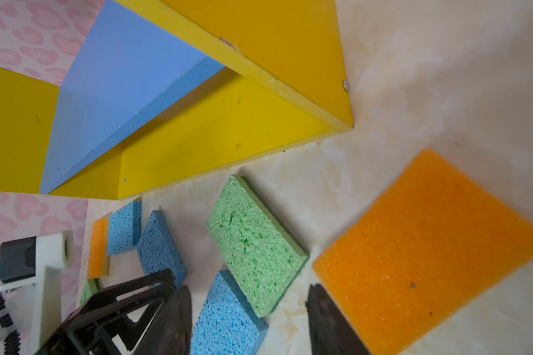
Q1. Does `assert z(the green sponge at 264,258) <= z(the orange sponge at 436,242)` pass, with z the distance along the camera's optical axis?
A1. No

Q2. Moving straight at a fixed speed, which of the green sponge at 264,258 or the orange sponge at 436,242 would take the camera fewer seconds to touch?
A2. The orange sponge

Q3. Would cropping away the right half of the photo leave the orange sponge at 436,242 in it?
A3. No

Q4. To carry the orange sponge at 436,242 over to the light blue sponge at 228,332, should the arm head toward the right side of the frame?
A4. No

